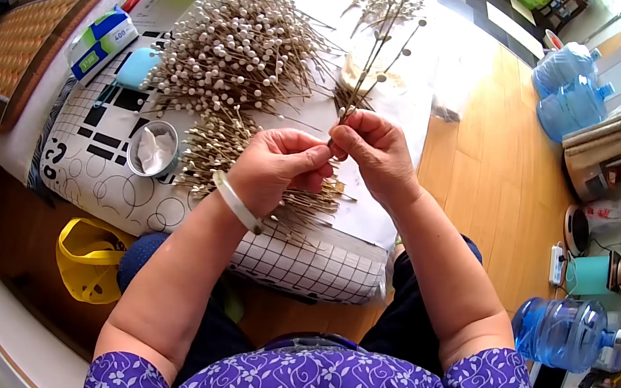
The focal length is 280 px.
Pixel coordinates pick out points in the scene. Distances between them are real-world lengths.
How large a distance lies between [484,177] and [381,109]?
2.380ft

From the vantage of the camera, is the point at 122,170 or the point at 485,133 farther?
the point at 485,133

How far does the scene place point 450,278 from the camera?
0.27 m

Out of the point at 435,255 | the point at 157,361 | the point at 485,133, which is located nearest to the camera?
the point at 157,361

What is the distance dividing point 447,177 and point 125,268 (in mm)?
953

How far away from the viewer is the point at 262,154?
25.9 centimetres

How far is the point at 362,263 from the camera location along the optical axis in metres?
0.39

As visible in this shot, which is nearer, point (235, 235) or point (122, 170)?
point (235, 235)

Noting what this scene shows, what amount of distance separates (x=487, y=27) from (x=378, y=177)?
5.541 ft

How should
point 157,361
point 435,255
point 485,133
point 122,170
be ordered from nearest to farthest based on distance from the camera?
1. point 157,361
2. point 435,255
3. point 122,170
4. point 485,133

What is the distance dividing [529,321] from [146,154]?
1220 mm

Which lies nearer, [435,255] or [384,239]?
[435,255]

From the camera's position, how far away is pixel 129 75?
0.38 metres

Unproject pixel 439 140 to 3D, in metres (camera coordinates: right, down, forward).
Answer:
(0.462, -0.201, 0.915)

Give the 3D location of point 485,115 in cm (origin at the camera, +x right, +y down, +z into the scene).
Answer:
(73.0, -34.6, 97.2)

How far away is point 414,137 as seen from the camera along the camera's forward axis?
1.446 feet

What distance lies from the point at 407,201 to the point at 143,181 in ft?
1.18

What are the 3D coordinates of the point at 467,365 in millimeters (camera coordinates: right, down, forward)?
(152, 166, 200)

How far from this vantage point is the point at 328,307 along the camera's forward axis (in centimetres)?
72.3

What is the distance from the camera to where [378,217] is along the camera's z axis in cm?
40.3

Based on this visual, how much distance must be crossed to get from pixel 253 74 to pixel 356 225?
265mm

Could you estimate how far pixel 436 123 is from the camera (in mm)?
925

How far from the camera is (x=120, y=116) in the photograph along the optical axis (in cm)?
36.5
